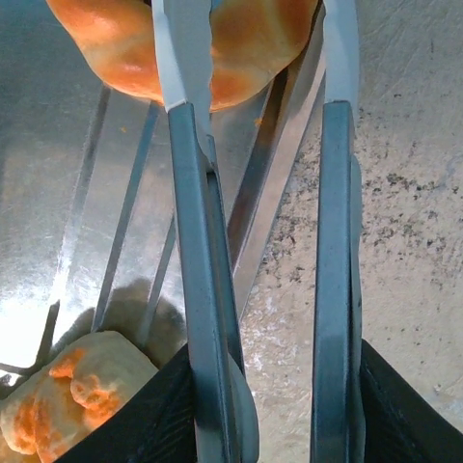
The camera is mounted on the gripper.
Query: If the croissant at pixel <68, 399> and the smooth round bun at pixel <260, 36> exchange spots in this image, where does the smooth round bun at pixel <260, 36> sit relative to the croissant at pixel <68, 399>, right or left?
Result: left
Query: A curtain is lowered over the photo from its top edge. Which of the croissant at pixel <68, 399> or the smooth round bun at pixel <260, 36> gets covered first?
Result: the smooth round bun
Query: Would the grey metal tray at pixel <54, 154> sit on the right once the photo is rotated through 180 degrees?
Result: yes
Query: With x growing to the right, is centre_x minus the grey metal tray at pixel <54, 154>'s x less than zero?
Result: no
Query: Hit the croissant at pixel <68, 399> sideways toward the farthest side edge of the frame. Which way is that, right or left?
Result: right
